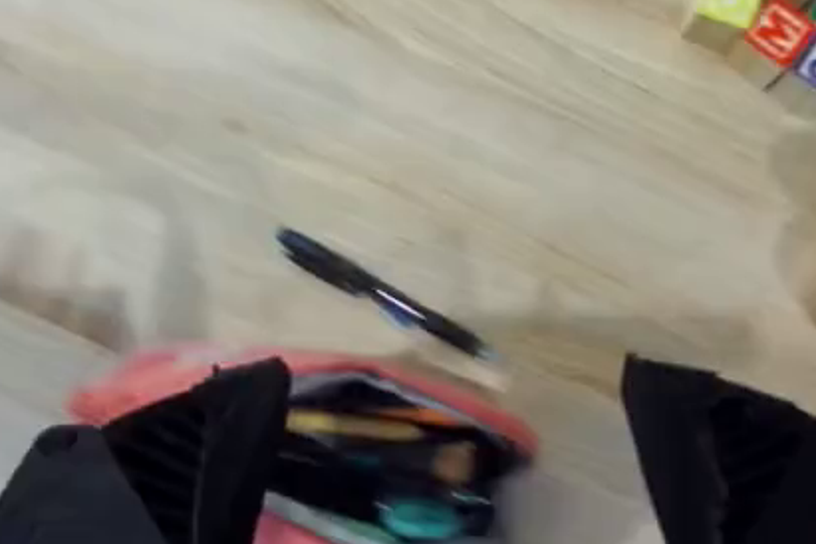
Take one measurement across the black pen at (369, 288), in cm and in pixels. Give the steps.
Actual span: about 14.0 cm
Edges: (276, 236), (494, 358)
Span in pixels = sqrt((494 - 276)^2 + (358 - 236)^2) = 250 px
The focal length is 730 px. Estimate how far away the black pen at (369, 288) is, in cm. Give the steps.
Depth = focal length * actual span / span in pixels = 730 * 14.0 / 250 = 40.9 cm
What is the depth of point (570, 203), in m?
0.413
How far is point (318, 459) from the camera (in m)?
0.370
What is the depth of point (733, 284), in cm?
40.9
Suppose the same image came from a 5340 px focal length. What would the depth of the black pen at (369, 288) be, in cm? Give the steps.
Depth = focal length * actual span / span in pixels = 5340 * 14.0 / 250 = 299.0 cm
